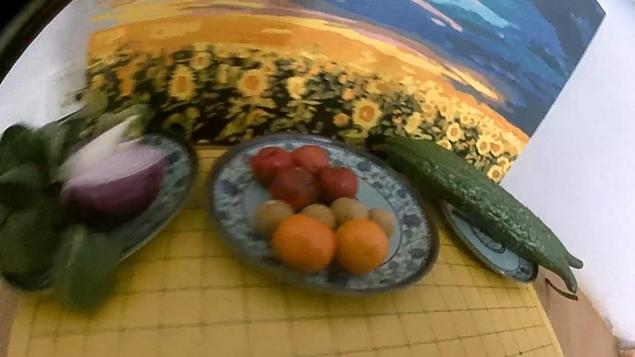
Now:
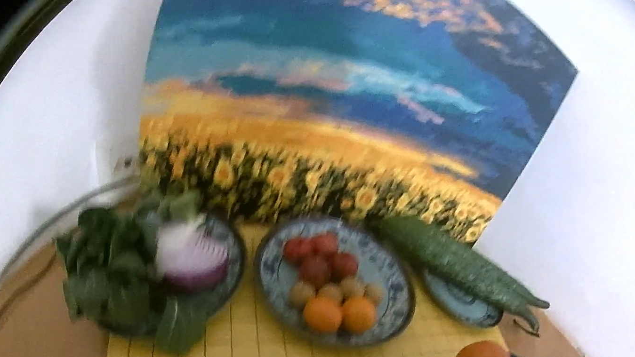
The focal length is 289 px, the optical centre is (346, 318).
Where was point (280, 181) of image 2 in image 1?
[254, 89]
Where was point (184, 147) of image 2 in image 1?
[135, 59]
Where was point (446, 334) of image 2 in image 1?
[476, 286]
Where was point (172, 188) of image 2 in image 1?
[119, 108]
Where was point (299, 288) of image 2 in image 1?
[269, 207]
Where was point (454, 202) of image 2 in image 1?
[475, 130]
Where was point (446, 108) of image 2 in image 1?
[466, 15]
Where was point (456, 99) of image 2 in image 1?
[477, 7]
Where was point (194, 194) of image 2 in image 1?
[141, 107]
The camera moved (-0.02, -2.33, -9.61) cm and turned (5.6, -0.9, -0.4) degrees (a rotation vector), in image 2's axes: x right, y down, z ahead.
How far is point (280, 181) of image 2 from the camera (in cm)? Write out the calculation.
Same point in image 1: (254, 89)
Lens distortion: too large to triangulate
Depth by eye ≈ 29.6 cm
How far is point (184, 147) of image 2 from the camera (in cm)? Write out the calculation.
Same point in image 1: (135, 59)
Lens distortion: too large to triangulate
Depth by eye ≈ 22.8 cm
